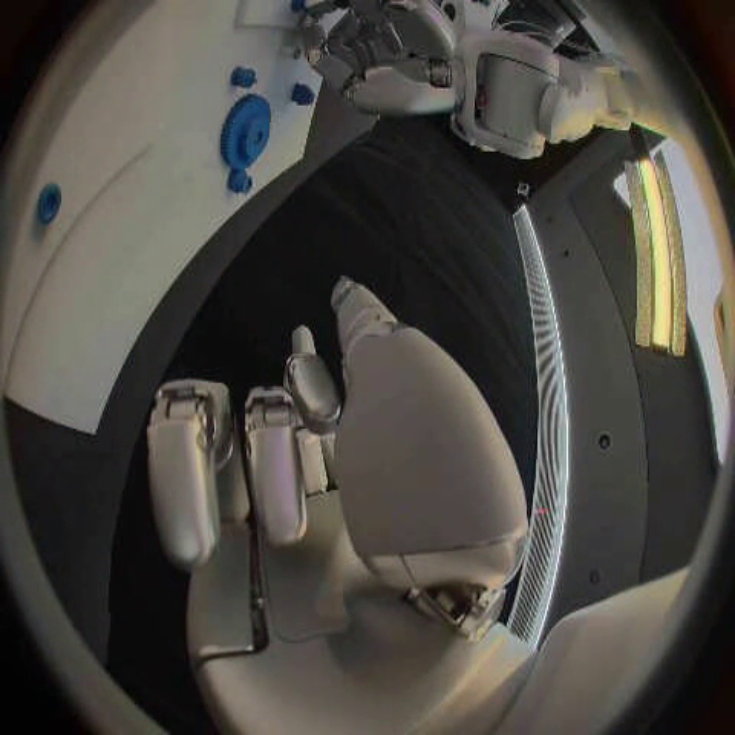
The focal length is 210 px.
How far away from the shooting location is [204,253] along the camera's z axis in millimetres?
188

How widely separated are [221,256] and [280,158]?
13.3 centimetres

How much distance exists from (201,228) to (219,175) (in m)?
0.046

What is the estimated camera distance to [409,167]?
3.407 feet

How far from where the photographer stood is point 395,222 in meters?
0.835

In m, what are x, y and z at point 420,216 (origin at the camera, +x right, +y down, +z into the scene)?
(0.301, -0.624, 0.929)

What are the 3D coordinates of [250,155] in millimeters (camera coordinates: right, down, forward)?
(-102, -157, 134)

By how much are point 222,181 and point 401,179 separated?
1133mm

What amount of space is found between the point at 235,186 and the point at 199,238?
5.5cm

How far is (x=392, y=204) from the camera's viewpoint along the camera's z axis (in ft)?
2.827

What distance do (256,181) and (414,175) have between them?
1223mm

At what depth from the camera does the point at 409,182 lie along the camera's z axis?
982 mm

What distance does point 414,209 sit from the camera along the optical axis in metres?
0.924

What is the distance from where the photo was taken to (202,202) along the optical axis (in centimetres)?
13.2

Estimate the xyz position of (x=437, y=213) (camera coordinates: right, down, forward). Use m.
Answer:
(0.434, -0.712, 1.014)

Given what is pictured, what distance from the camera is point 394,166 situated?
97.0 cm

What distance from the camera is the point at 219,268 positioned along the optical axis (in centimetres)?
23.5
